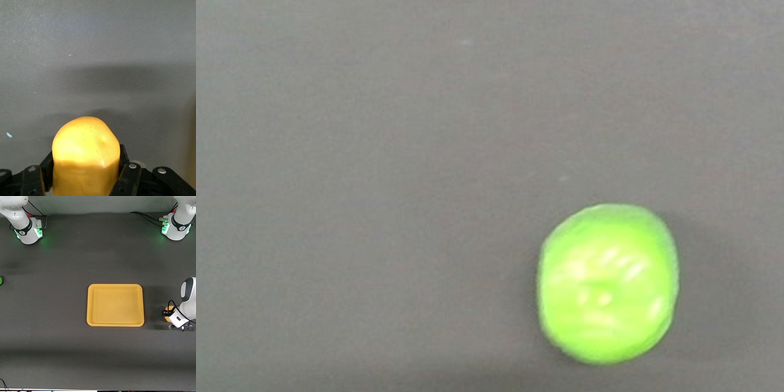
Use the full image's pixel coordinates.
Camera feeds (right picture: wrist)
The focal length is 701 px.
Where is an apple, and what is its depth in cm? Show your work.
Position in the image: (610, 284)
Endpoints: (537, 284), (680, 284)
Span in pixels = 680 - 537 = 143 px
True span ≈ 6.4 cm
Depth = focal length · true span / span in pixels = 701 · 6.4 / 143 = 31.4 cm
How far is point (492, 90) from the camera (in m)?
0.361
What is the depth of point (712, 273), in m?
0.367
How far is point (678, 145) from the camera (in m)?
0.358
